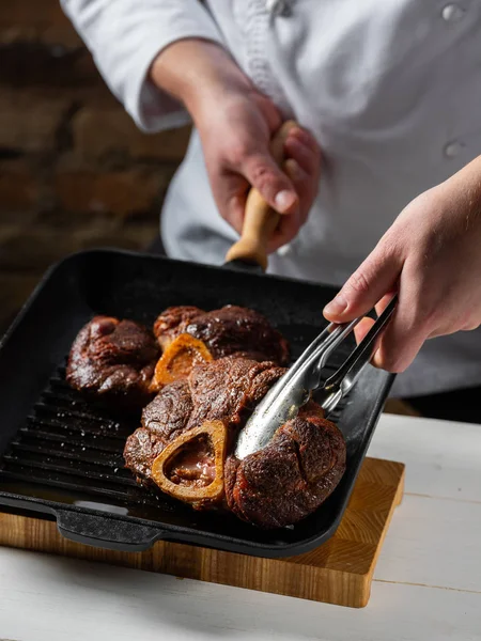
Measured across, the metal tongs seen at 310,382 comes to 3.5 centimeters.
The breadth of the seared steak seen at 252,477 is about 12.0 centimeters.
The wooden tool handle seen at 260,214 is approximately 2.4 centimeters in width.
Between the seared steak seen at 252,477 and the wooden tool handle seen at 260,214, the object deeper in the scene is the wooden tool handle.
